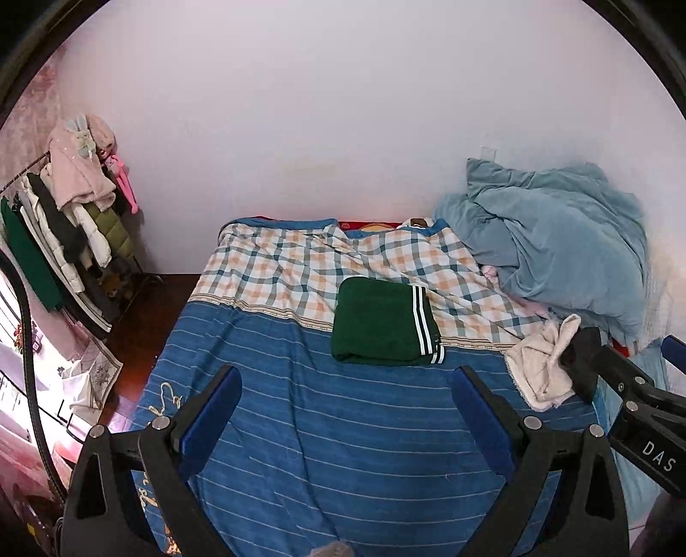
1. How far back from the lens is the spot at 287,385?
66.9 cm
2. Between the spot at 287,385 and the folded green garment at 382,328, what's the distance?
30.8 cm
3. How far back from the lens is the spot at 528,405?
56.8 cm
4. From the camera, how far is the folded green garment at 382,328?
72.2 cm
